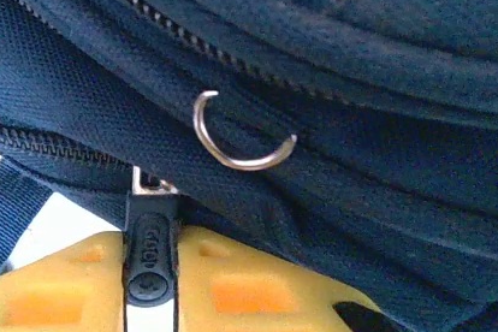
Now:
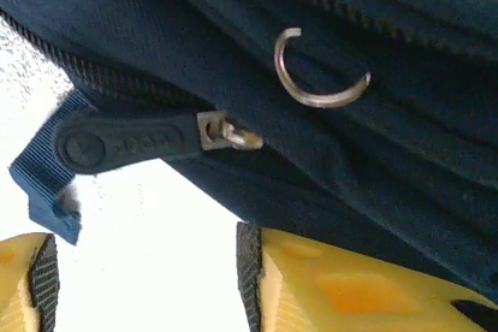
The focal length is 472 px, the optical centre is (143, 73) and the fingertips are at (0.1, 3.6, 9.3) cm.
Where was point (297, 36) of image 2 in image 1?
[215, 99]
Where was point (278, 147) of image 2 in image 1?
[215, 208]
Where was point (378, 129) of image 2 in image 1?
[313, 189]
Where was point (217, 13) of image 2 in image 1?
[131, 77]
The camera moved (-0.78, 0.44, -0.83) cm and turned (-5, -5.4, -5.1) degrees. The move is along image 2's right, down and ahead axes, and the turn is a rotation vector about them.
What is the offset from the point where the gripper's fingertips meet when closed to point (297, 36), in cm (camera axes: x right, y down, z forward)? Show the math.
Same point in image 1: (215, 99)
Lens distortion: small
Without the rotation = (215, 99) rotated by (5, 5.4, 5.1) degrees = (260, 66)
Disparity in x = 260 - 297 = -37 px
Pixels from centre = 260 - 143 = 117 px
Depth = (focal length * move right - pixels from centre * move ahead) / disparity = (472 * (-0.78) - 117 * (-0.83)) / (-37) = (-368.16 - (-97.11)) / (-37) = -271.05 / (-37) = 7.3 cm
Right of the camera = (x - centre x) * depth / focal length = (297 - 143) * 7.3 / 472 = 2.4 cm
Down from the camera = (y - centre y) * depth / focal length = (36 - 73) * 7.3 / 472 = -0.6 cm
From the fingertips = (right, down, depth) - fingertips = (2.4, -0.6, 7.3) - (0.1, 3.6, 9.3) = (2.3, -4.2, -2.0) cm
Is that point where the fingertips would close? no
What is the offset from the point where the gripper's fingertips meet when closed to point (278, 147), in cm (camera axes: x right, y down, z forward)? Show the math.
Same point in image 1: (215, 208)
Lens distortion: small
Without the rotation = (215, 208) rotated by (5, 5.4, 5.1) degrees = (249, 174)
Disparity in x = 249 - 278 = -29 px
Pixels from centre = 249 - 143 = 106 px
Depth = (focal length * move right - pixels from centre * move ahead) / disparity = (472 * (-0.78) - 106 * (-0.83)) / (-29) = (-368.16 - (-87.98)) / (-29) = -280.18 / (-29) = 9.7 cm
Right of the camera = (x - centre x) * depth / focal length = (278 - 143) * 9.7 / 472 = 2.8 cm
Down from the camera = (y - centre y) * depth / focal length = (147 - 73) * 9.7 / 472 = 1.5 cm
From the fingertips = (right, down, depth) - fingertips = (2.8, 1.5, 9.7) - (0.1, 3.6, 9.3) = (2.7, -2.1, 0.4) cm
Is that point where the fingertips would close? maybe
